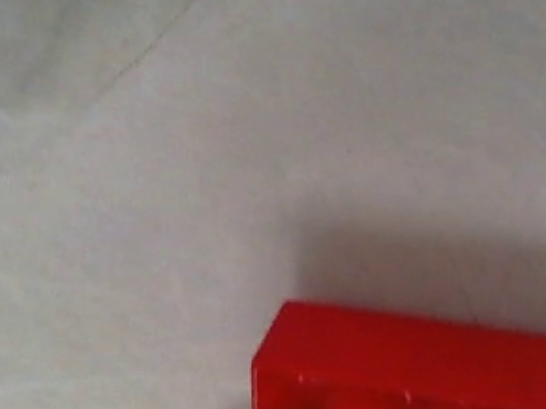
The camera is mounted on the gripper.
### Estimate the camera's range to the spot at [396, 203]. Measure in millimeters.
about 119 mm

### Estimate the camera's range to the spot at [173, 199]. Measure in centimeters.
about 13.1 cm

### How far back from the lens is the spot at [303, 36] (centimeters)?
about 11.3 cm

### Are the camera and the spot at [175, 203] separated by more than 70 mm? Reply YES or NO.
YES

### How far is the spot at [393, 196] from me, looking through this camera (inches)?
about 4.7 in

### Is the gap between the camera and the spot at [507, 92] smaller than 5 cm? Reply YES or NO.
NO

